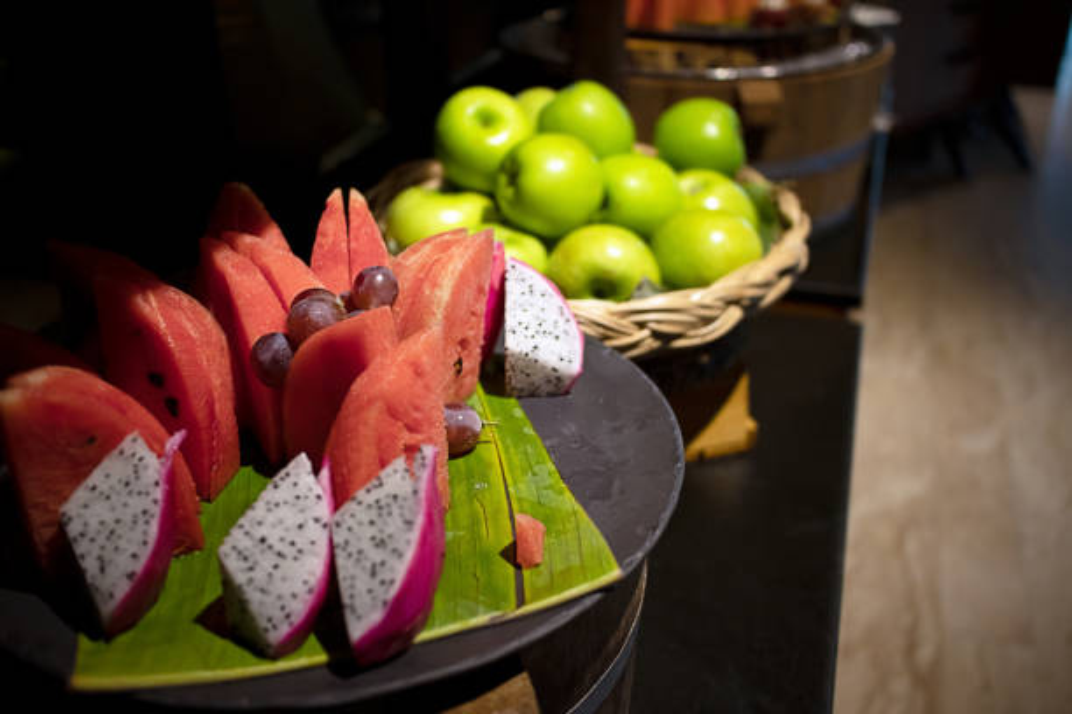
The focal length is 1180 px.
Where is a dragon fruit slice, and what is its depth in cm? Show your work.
Position in the image: (389, 555)
Edge pixels: (370, 664), (421, 447)
Apparent span = √((421 − 370)² + (664 − 447)²) = 223 px
Actual span ≈ 10.7 cm
Depth = focal length × actual span / apparent span = 1180 × 10.7 / 223 = 56.6 cm
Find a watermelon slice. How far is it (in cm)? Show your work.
Position in the image: (242, 333)
Edge pixels: (223, 242), (275, 462)
Apparent span = √((275 − 223)² + (462 − 242)²) = 226 px
Actual span ≈ 12.6 cm
Depth = focal length × actual span / apparent span = 1180 × 12.6 / 226 = 65.8 cm
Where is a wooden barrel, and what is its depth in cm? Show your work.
Position in the image: (780, 109)
Edge pixels: (629, 67), (871, 137)
Apparent span = √((871 − 629)² + (137 − 67)²) = 252 px
Actual span ≈ 29.2 cm
Depth = focal length × actual span / apparent span = 1180 × 29.2 / 252 = 136.7 cm
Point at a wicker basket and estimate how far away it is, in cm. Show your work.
Position in the image: (664, 307)
Edge pixels: (380, 226), (776, 300)
Apparent span = √((776 − 380)² + (300 − 226)²) = 403 px
Actual span ≈ 29.0 cm
Depth = focal length × actual span / apparent span = 1180 × 29.0 / 403 = 84.9 cm
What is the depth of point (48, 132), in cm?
79.3
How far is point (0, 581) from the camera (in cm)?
59.2
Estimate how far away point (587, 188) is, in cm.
93.3
